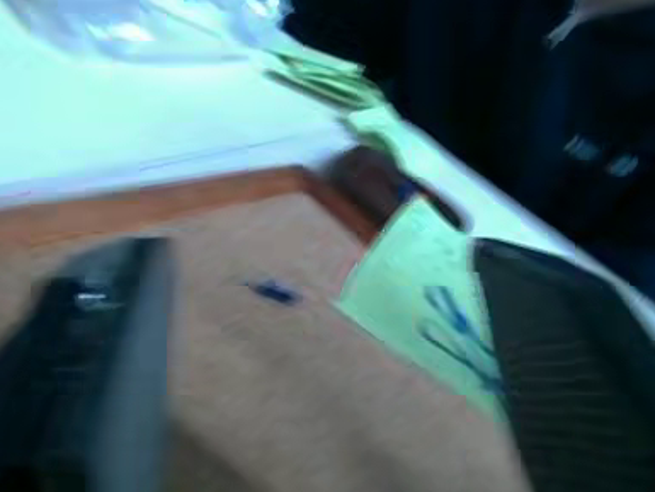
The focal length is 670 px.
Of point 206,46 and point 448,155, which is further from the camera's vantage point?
point 448,155

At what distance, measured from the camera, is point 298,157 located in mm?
421

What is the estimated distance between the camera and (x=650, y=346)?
0.074m

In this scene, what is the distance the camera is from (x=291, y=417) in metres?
0.214

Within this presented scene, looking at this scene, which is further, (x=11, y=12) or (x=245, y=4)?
(x=245, y=4)

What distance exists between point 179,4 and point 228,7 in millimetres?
59

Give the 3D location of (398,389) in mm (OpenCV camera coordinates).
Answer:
(26, 54, 260)

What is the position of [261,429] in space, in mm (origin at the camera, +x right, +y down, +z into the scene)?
(-20, 55, 203)

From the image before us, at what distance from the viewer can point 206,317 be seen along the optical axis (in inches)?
9.02

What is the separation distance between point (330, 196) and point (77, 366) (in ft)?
0.989

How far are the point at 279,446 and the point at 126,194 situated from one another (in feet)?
0.387

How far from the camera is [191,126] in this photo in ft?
1.223

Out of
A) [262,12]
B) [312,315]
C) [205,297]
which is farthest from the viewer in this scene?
[262,12]

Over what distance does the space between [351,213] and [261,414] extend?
168 mm

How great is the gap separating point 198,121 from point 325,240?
0.387ft

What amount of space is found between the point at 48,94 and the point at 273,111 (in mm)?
181

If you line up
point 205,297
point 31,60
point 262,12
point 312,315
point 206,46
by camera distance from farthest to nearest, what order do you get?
point 262,12 → point 206,46 → point 31,60 → point 312,315 → point 205,297

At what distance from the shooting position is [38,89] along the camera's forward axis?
312mm

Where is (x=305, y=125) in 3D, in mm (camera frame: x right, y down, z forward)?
(-16, -86, 477)

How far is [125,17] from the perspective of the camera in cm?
37.5

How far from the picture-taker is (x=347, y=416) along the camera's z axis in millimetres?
231

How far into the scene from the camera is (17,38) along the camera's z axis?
0.345m

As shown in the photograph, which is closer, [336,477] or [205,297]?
[336,477]
